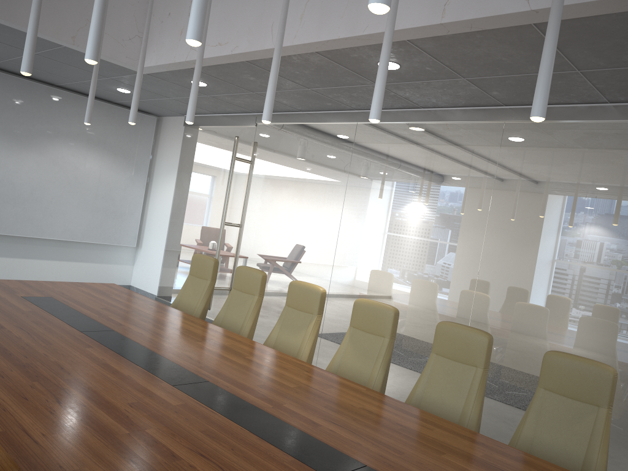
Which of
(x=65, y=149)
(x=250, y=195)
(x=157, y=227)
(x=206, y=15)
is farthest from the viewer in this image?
(x=157, y=227)

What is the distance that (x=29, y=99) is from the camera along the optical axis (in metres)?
8.61

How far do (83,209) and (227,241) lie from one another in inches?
111

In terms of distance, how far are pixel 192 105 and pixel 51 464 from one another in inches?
129

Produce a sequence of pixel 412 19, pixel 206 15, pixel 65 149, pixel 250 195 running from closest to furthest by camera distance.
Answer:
1. pixel 412 19
2. pixel 206 15
3. pixel 250 195
4. pixel 65 149

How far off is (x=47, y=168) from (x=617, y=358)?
8.47 m

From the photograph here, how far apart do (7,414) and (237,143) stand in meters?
6.45

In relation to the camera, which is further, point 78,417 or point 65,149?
point 65,149

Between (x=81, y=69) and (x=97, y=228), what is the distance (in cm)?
323

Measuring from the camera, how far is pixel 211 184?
9.06 metres

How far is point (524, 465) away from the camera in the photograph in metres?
2.82

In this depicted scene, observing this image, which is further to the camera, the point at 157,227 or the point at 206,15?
the point at 157,227

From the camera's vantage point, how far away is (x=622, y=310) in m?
4.81

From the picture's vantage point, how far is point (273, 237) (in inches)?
312

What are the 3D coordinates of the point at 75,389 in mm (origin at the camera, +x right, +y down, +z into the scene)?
(-1233, 799, 2816)

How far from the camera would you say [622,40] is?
3.63 metres

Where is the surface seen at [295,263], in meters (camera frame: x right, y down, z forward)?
(-0.25, 0.39, 7.57)

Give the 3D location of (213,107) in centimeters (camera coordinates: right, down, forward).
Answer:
(-159, -201, 857)

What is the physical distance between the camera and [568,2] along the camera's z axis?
3244mm

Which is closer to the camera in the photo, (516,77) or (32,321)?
(32,321)

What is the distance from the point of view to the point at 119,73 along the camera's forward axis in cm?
727

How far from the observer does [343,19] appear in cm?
447

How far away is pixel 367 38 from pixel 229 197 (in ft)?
14.9
